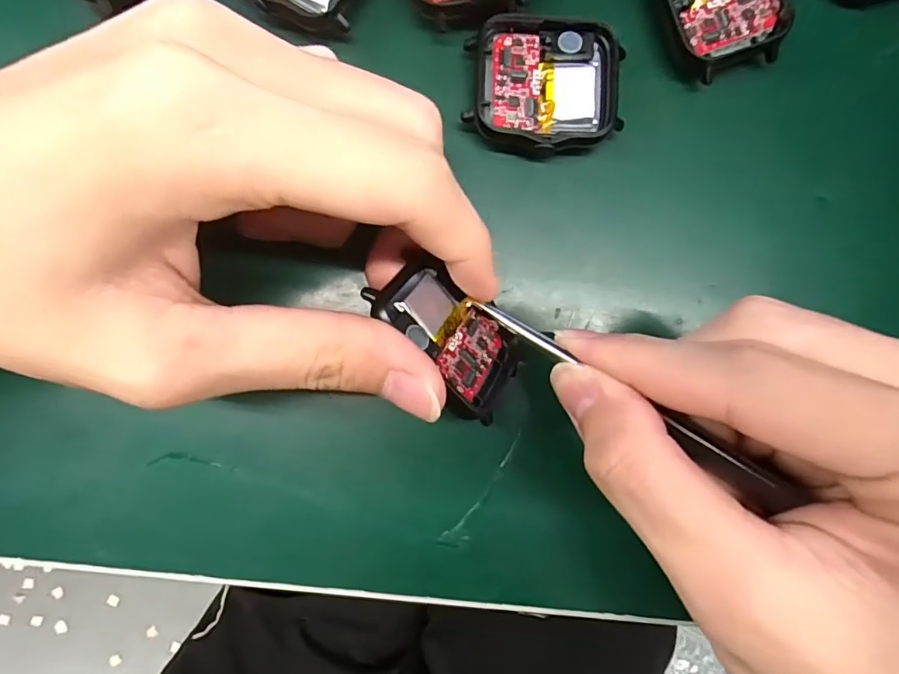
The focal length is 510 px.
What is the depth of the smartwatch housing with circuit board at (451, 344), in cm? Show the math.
Edge pixels: (368, 287), (485, 425)
Physical size: about 5.1 cm
Size in the image = sqrt((485 - 368)^2 + (425 - 287)^2) = 181 px
Depth = focal length * physical size / size in the image = 510 * 5.1 / 181 = 14.4 cm
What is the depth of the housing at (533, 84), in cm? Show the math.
Edge pixels: (461, 120), (622, 120)
Physical size: about 5.0 cm
Size in the image = 622 - 461 = 161 px
Depth = focal length * physical size / size in the image = 510 * 5.0 / 161 = 15.8 cm
